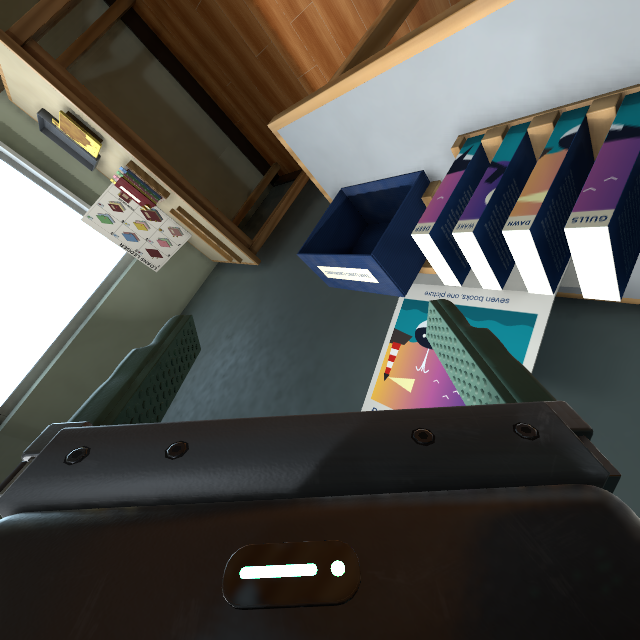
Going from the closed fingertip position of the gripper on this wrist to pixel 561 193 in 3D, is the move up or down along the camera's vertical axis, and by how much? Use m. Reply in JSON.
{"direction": "up", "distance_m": 0.138}

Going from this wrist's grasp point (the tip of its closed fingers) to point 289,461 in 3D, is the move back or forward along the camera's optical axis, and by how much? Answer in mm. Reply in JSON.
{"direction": "back", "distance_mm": 98}

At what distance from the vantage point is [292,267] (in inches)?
59.74

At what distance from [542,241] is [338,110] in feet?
1.318

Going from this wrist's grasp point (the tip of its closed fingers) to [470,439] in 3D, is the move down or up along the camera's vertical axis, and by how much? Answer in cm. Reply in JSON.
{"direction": "down", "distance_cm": 2.1}

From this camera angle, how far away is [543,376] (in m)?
0.633

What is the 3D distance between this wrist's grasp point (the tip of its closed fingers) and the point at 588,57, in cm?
42.3

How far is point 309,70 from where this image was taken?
1.490 metres

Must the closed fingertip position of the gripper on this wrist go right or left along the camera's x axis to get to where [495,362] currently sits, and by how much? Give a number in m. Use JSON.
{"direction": "right", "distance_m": 0.061}

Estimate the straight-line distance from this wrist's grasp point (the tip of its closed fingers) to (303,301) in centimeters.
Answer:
114.4

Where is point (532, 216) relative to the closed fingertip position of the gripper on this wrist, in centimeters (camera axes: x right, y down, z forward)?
(21.5, -10.6, 17.3)

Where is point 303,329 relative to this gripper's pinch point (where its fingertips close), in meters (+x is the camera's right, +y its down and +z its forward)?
(-0.054, 0.031, 1.039)

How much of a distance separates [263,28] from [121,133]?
748mm

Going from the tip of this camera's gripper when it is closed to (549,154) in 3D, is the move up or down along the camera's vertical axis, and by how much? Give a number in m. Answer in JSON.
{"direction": "up", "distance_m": 0.182}

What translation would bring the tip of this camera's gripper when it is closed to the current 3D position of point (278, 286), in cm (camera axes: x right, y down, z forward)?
(-18.0, -15.1, 133.8)

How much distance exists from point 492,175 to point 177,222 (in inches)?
67.71

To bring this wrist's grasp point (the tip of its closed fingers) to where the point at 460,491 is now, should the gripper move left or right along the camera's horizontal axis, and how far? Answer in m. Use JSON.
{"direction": "right", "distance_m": 0.028}

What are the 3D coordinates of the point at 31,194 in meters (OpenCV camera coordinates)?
(-1.488, -0.647, 1.746)

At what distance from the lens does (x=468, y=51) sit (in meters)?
0.394

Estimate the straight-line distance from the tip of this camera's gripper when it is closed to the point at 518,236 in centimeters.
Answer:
28.8
